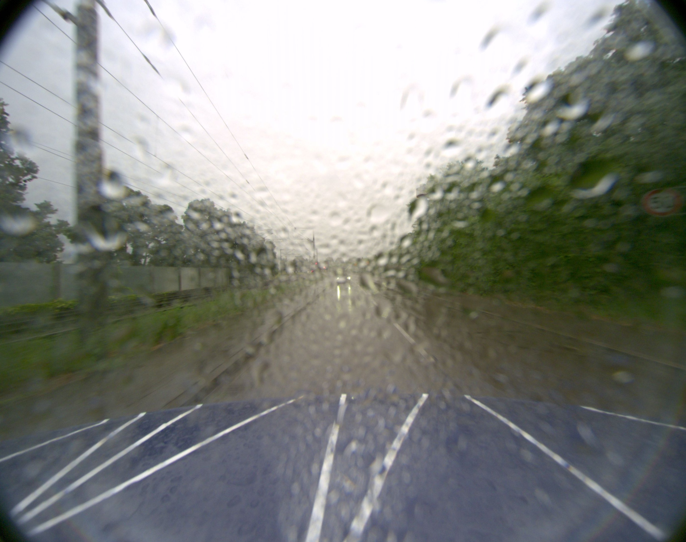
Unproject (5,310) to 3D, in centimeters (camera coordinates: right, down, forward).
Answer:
(-1222, 131, 868)

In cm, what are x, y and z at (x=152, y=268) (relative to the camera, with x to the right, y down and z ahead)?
(-1205, -34, 1509)

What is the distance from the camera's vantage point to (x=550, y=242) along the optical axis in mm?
7268

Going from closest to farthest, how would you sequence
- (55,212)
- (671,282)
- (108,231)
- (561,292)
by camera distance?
(561,292), (671,282), (108,231), (55,212)

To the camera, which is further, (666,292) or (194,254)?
(194,254)

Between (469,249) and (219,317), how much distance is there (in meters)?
11.6

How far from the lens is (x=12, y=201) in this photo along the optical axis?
1519 centimetres

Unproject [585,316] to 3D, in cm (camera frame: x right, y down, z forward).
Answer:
(655, 117, 656)

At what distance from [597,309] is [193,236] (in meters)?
27.3

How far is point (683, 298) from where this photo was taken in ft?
21.9

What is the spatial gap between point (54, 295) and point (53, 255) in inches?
440

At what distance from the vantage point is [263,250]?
1731 inches

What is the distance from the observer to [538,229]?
7817 millimetres

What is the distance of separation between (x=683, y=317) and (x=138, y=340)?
11014 mm

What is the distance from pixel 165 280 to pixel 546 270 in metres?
20.3

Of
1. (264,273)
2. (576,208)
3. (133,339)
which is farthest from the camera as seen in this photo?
(264,273)

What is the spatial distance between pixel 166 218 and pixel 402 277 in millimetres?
22171

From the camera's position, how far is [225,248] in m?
24.8

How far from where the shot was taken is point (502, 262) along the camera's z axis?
9967mm

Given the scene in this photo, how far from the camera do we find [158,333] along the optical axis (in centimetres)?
473

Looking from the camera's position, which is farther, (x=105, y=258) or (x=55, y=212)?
(x=55, y=212)

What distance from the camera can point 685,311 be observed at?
523 cm

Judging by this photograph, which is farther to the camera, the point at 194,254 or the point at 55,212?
the point at 194,254
